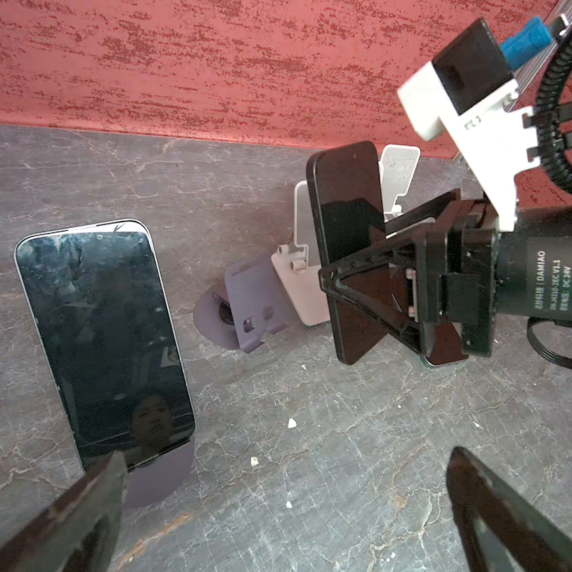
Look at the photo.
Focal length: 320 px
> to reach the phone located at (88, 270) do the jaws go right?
No.
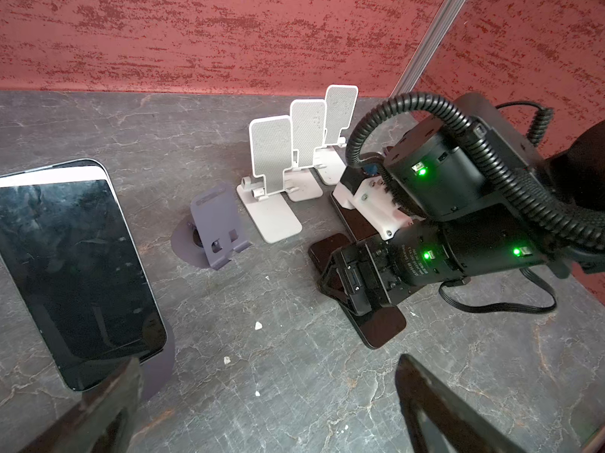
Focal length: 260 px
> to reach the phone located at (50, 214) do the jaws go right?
No.
